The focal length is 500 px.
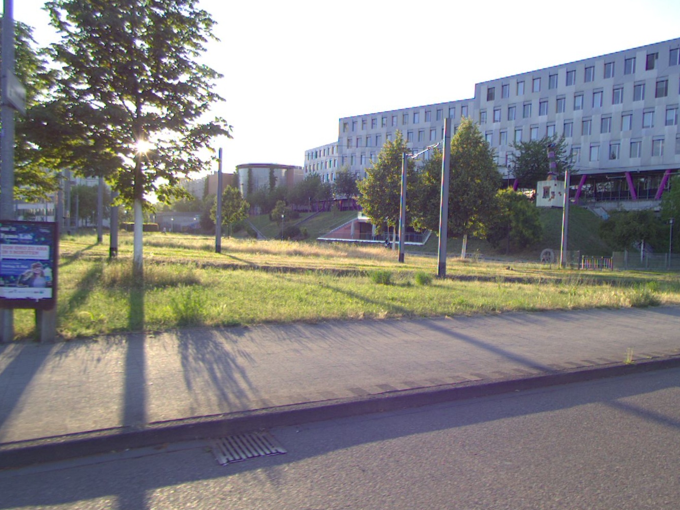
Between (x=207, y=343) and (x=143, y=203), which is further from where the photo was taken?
(x=143, y=203)

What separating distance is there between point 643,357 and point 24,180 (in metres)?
20.6

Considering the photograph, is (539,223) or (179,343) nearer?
(179,343)

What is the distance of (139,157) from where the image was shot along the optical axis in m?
11.2

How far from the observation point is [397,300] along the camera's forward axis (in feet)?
36.4

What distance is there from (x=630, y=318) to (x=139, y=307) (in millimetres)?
9534

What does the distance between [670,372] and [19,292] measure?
8.31 m

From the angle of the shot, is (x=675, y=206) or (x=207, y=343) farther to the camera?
(x=675, y=206)

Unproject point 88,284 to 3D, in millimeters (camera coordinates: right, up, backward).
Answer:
(-5656, -636, -11500)

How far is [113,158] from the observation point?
12504 millimetres

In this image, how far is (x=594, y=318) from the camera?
9955 millimetres

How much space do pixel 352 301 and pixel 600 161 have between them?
2838 inches

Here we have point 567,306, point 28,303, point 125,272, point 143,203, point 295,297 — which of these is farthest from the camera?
point 143,203

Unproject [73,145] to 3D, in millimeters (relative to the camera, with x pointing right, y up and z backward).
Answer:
(-5992, 2362, -11489)

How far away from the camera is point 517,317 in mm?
9644

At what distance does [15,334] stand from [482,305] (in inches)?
319

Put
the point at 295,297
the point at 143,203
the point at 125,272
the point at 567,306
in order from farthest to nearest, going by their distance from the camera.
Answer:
the point at 143,203 > the point at 125,272 > the point at 567,306 > the point at 295,297

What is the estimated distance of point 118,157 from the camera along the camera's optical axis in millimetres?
14010

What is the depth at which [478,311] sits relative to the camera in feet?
32.8

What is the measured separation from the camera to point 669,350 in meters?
7.42

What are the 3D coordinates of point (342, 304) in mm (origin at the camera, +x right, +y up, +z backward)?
(61, -946, -9919)

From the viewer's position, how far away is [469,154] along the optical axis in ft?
125

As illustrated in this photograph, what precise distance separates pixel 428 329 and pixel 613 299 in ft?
25.1
